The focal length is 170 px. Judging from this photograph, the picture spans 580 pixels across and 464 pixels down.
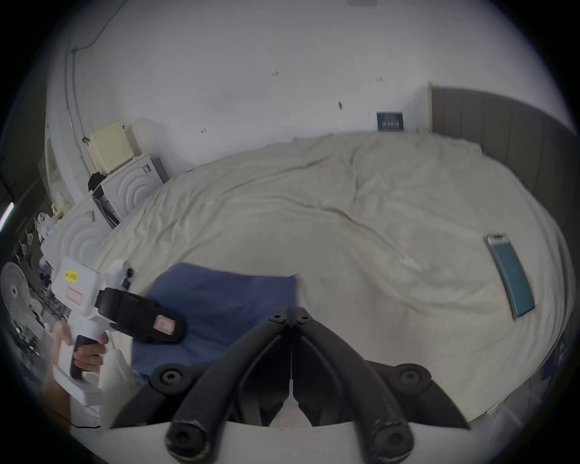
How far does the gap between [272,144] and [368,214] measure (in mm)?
880

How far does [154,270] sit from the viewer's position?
12.26 inches

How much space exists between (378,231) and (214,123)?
1283 mm

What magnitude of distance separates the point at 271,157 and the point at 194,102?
91.4 centimetres

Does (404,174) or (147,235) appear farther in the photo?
(147,235)

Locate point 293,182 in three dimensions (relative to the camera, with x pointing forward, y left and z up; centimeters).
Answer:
(44.7, -0.9, 13.3)

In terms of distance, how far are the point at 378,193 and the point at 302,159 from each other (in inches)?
12.51

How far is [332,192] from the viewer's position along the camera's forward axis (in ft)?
1.212

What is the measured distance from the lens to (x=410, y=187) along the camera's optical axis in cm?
31.9

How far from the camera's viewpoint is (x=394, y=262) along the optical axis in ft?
0.695

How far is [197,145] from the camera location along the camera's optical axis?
113.4cm

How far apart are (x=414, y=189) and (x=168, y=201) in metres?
0.906

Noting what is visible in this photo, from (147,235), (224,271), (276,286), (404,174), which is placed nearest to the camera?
(276,286)

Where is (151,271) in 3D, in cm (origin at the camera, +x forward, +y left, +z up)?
(31.2, 32.6, -9.2)

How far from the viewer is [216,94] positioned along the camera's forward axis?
33.58 inches

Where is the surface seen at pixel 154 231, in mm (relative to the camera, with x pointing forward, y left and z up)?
(450, 445, 1)

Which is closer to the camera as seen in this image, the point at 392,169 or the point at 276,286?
the point at 276,286

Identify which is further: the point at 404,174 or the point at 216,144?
the point at 216,144

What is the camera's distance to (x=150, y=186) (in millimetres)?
1135

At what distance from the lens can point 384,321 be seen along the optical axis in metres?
0.159

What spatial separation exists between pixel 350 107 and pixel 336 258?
1.020m

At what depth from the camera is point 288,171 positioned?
510 millimetres

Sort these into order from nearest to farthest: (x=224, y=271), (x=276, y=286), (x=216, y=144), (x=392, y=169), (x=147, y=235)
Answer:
(x=276, y=286) → (x=224, y=271) → (x=392, y=169) → (x=147, y=235) → (x=216, y=144)
